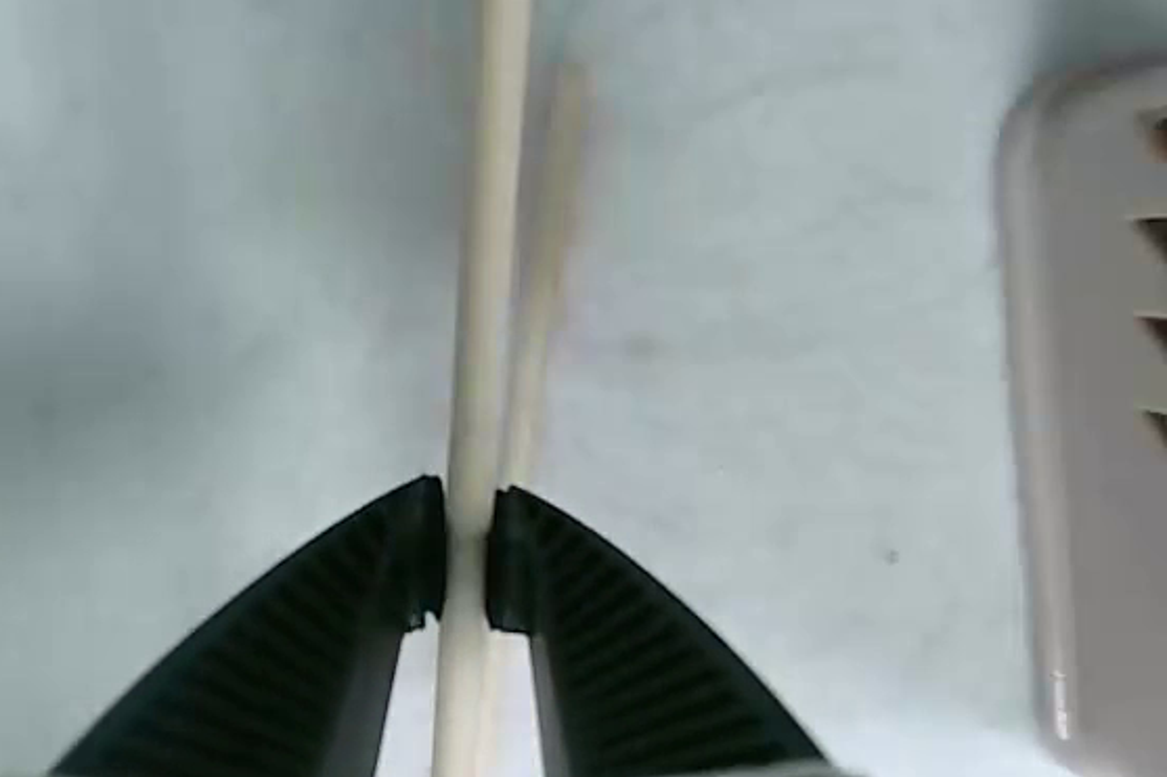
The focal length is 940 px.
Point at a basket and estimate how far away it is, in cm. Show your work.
Location: (1094, 422)
Edge pixels: (1082, 72), (1082, 773)
Size in pixels = 773 - 72 = 701 px
Physical size ~ 14.0 cm
Distance = focal length * physical size / size in pixels = 940 * 14.0 / 701 = 18.8 cm
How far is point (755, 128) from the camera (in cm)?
17.2
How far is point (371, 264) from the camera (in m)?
0.167
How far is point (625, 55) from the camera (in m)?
0.167
